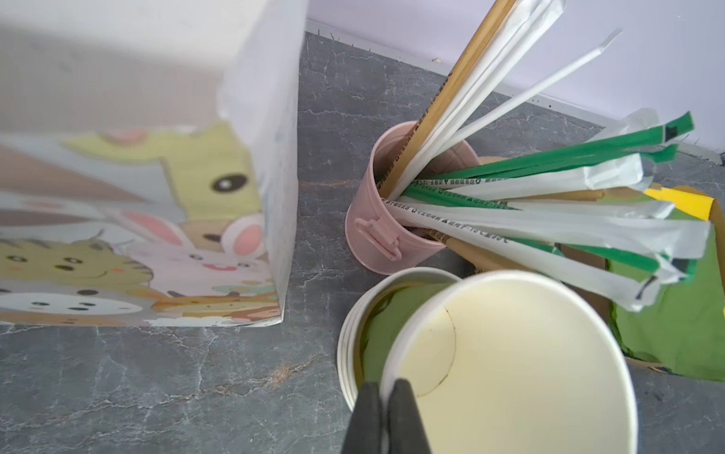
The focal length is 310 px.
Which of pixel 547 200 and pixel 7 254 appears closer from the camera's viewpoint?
pixel 7 254

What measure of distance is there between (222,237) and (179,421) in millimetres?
249

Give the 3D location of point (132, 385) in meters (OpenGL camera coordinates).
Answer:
(-0.176, -0.113, -0.253)

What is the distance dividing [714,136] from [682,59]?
0.224 metres

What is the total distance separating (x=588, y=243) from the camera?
137 millimetres

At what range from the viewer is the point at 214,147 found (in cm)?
4.3

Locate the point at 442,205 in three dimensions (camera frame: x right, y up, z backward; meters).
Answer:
(0.060, 0.015, -0.230)

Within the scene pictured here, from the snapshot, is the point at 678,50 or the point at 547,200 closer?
the point at 547,200

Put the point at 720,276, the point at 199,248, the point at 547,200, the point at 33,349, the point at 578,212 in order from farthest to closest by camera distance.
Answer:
the point at 720,276, the point at 33,349, the point at 547,200, the point at 578,212, the point at 199,248

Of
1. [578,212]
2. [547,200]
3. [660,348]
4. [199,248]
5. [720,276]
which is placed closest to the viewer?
[199,248]

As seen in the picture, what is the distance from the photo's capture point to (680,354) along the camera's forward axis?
12.54 inches

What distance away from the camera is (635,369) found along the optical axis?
1.166ft

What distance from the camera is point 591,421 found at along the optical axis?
0.362 ft

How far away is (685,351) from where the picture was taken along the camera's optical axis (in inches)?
12.66

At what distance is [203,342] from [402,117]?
0.304 m

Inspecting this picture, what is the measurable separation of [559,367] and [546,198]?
0.328 ft

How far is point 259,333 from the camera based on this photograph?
28.1cm

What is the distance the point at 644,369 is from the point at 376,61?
0.478m

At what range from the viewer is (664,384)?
0.358 meters

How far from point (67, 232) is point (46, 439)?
261 millimetres

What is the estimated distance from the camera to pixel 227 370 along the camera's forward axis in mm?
268

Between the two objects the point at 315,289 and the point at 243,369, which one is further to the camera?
the point at 315,289

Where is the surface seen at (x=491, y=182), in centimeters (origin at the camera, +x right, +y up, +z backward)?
(8.7, 2.8, -20.6)
